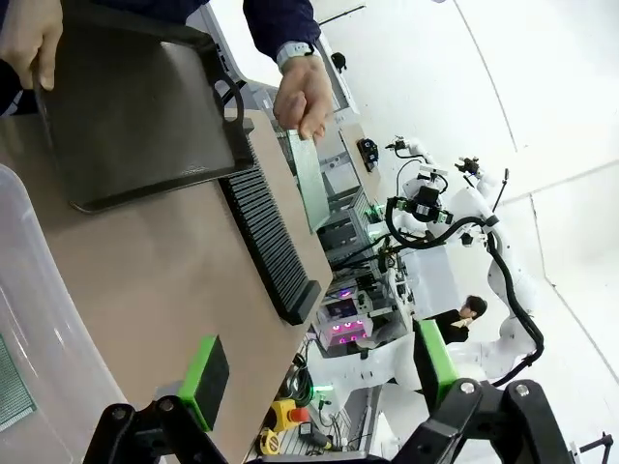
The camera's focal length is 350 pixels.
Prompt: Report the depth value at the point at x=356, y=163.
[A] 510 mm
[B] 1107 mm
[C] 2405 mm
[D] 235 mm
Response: C

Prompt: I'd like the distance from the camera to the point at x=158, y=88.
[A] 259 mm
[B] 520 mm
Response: B

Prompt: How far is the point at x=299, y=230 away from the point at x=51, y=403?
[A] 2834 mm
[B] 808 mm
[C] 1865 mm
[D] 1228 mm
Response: B

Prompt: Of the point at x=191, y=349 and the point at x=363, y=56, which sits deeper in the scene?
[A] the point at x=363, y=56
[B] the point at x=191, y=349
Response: A

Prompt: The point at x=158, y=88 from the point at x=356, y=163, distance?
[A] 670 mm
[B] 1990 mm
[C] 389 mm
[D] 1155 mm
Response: B

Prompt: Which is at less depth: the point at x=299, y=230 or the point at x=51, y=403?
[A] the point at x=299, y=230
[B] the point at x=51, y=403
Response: B

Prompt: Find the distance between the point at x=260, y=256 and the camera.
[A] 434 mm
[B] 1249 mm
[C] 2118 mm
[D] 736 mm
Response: D

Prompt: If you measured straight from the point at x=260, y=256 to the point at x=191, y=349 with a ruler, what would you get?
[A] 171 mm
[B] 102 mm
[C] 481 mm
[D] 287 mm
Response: D

